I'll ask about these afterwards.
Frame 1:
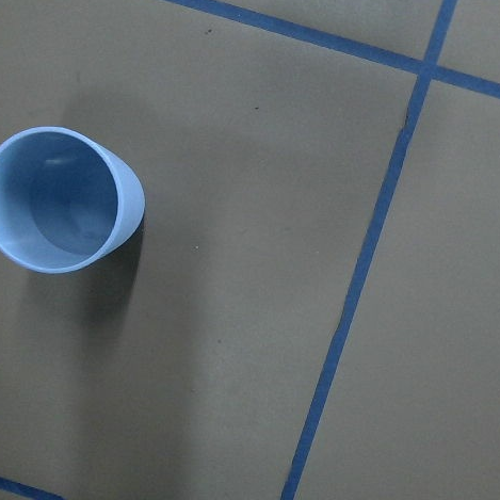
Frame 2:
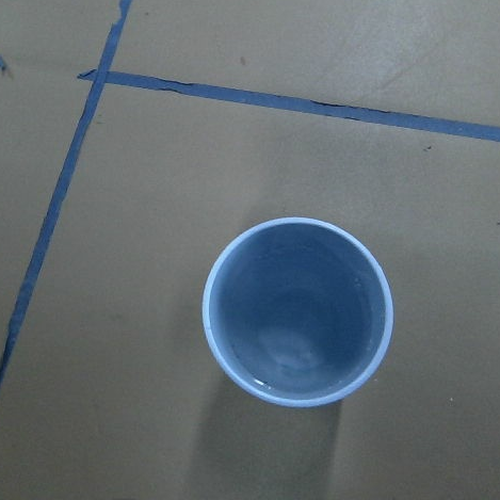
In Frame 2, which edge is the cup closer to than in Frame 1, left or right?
right
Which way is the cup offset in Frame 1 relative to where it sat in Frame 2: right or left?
left
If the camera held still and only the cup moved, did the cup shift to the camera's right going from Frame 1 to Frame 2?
yes
